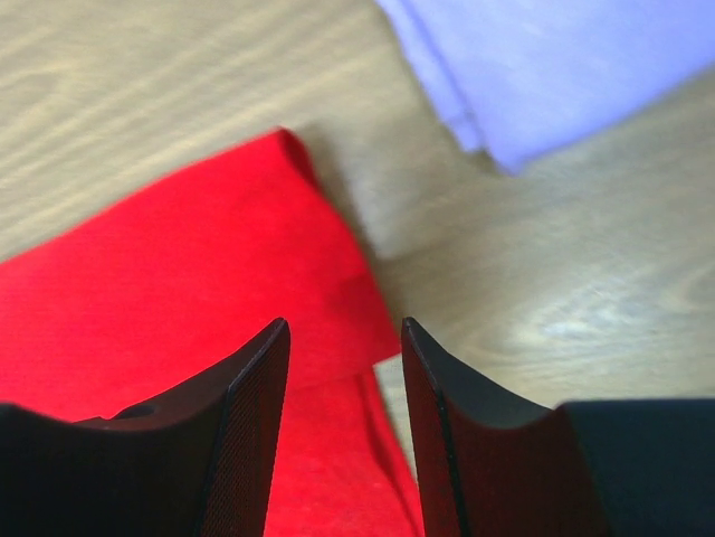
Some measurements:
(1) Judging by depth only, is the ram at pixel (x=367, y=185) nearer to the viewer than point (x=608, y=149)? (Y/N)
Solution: Can't see any ram
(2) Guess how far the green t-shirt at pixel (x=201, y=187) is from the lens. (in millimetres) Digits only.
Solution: Not in the image
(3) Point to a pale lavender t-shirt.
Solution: (x=581, y=56)
